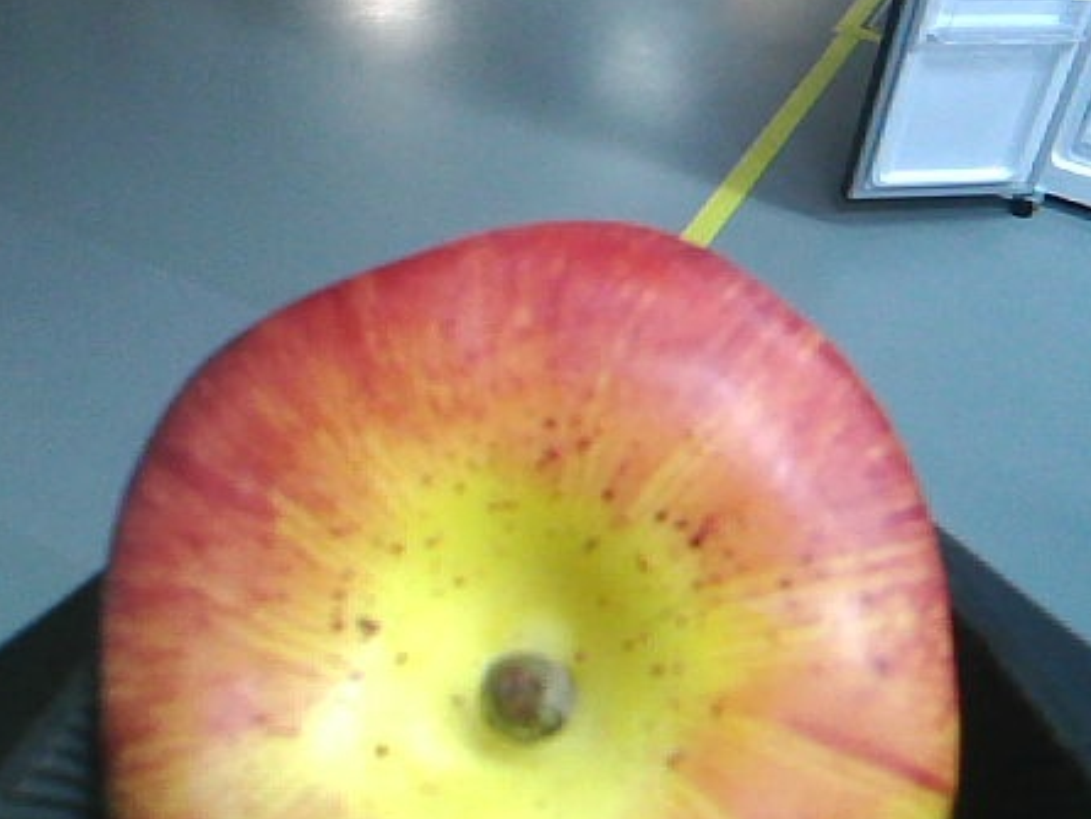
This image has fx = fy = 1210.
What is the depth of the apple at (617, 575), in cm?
9.0
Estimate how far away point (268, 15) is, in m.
2.79
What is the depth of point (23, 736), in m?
0.08
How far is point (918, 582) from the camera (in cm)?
9.0
